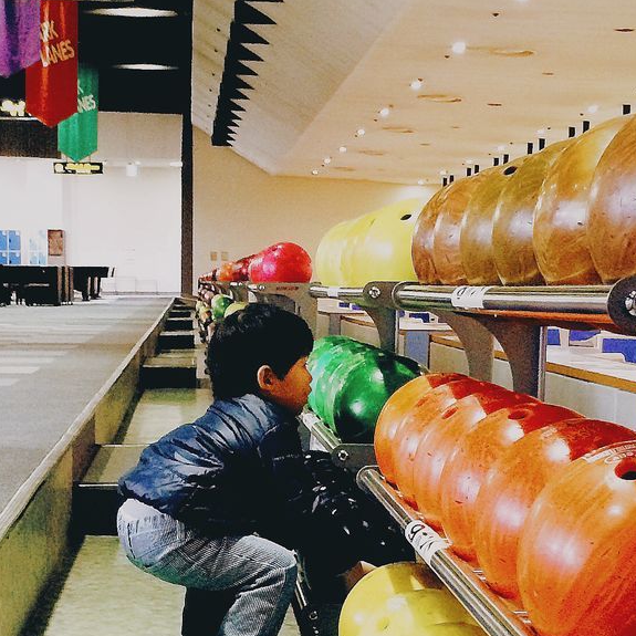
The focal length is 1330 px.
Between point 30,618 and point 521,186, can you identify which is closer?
point 521,186

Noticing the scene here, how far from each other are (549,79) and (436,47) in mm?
2645

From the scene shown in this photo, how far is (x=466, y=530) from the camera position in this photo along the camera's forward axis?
2203 mm

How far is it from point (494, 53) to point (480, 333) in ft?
44.9

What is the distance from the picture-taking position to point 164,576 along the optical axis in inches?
139

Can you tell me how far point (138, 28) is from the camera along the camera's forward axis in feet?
86.9

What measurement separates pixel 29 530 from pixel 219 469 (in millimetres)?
1003

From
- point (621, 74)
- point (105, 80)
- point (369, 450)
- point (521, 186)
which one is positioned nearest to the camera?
point (521, 186)

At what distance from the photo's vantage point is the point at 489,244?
2540 millimetres

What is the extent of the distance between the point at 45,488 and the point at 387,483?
6.39 ft

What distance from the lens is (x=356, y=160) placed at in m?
31.6

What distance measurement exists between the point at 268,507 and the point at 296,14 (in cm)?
1495

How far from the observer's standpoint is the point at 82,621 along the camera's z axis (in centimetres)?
437

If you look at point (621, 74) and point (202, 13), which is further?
point (202, 13)

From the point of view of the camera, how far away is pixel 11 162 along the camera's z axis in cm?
3315

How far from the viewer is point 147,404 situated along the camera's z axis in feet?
36.4

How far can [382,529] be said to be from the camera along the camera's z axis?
12.0 feet

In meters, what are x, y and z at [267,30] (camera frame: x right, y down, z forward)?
(-0.77, -4.19, 20.09)

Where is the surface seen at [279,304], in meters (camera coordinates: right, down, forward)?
(-0.16, -0.05, 5.50)

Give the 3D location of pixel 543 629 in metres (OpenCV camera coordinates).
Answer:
(0.28, 0.39, 1.63)

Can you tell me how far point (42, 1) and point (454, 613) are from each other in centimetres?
1414

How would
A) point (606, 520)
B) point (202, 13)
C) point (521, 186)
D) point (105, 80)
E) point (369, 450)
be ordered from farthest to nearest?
point (105, 80) → point (202, 13) → point (369, 450) → point (521, 186) → point (606, 520)

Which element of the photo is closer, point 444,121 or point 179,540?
point 179,540
